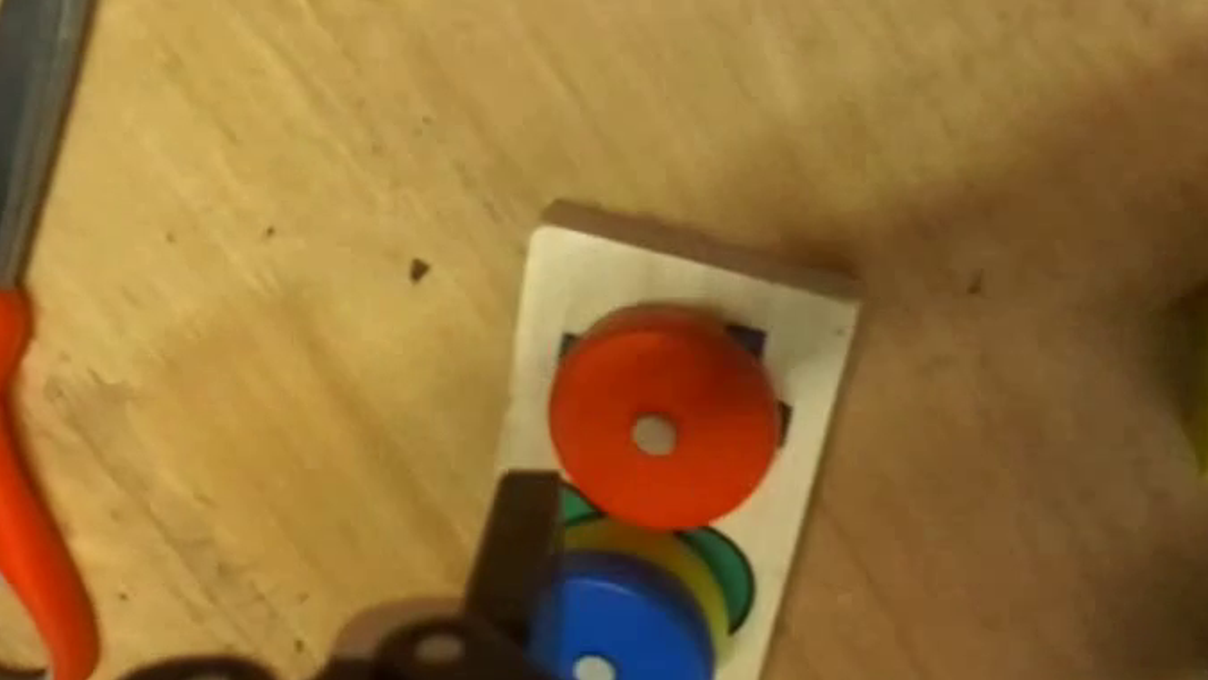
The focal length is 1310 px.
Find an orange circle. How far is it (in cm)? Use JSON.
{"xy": [654, 369], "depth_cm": 20.5}
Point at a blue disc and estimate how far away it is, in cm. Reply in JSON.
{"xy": [621, 641], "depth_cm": 21.4}
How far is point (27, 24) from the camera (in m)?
0.218
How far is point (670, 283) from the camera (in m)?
0.210
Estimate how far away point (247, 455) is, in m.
0.256
